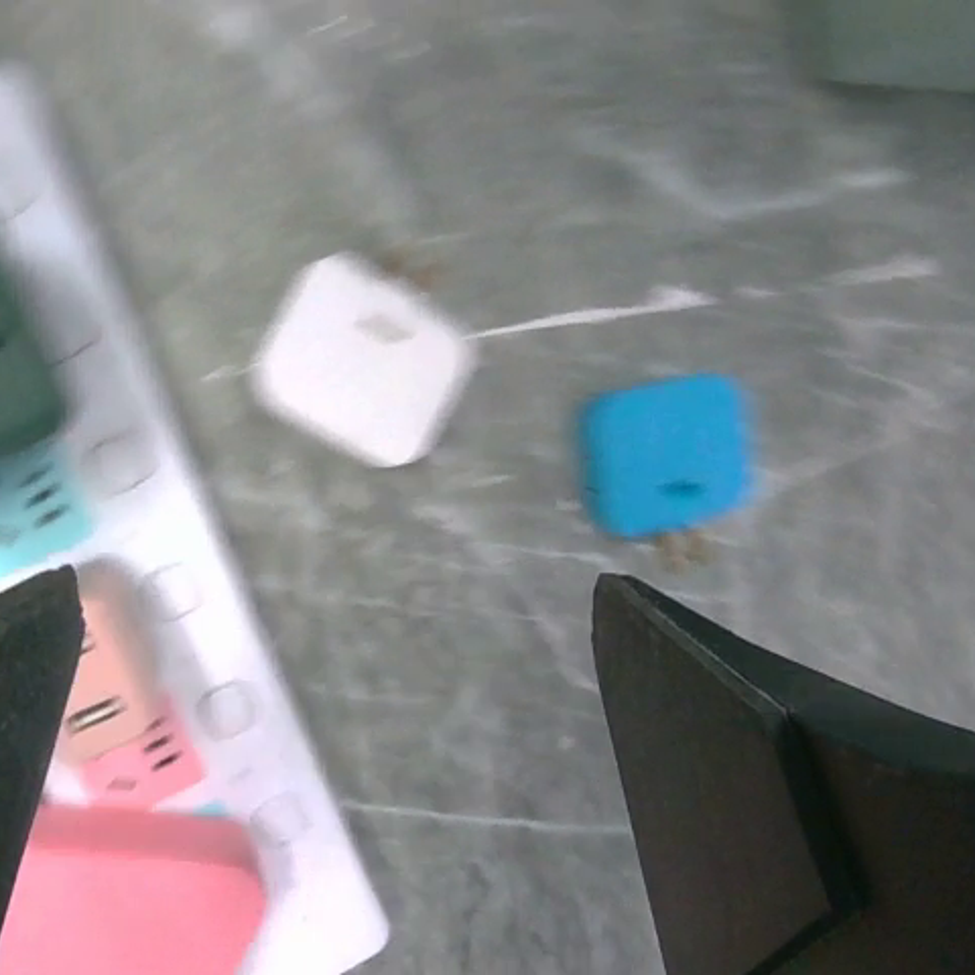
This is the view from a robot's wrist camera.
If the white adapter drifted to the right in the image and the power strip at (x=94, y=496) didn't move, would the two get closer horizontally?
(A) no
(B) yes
A

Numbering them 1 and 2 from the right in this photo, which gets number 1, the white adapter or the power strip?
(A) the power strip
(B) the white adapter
B

